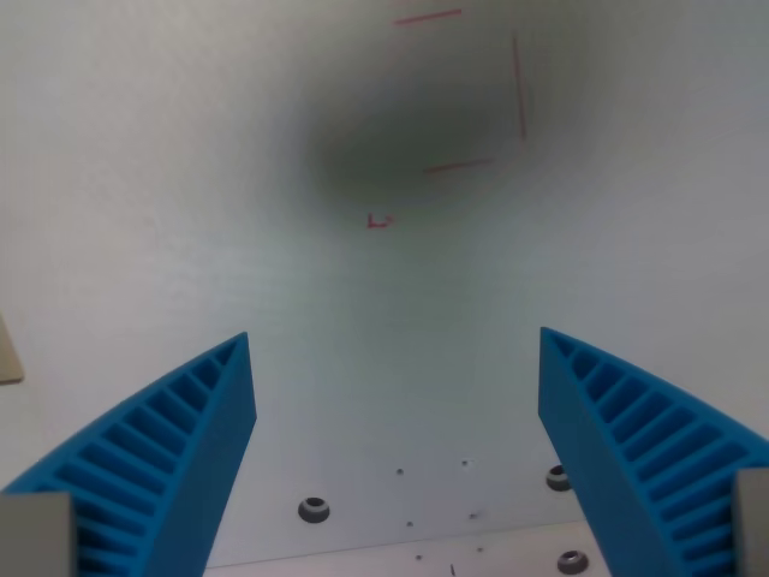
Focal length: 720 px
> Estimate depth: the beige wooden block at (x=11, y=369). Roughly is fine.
Somewhere near 384 mm.
